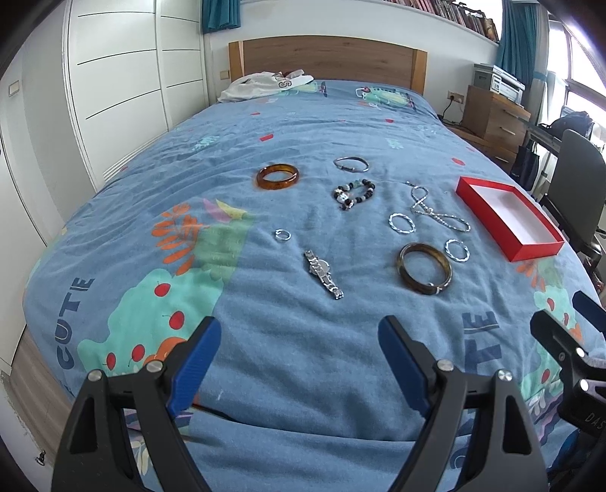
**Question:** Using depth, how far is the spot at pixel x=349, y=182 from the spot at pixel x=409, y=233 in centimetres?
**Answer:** about 14.4 cm

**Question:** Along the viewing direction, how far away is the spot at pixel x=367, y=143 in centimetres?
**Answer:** about 53.5 cm

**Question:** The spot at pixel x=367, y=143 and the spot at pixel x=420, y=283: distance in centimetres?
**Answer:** about 44.1 cm

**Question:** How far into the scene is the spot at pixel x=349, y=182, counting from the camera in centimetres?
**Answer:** about 38.3 cm

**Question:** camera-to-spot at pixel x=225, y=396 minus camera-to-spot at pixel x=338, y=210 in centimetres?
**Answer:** about -16.7 cm

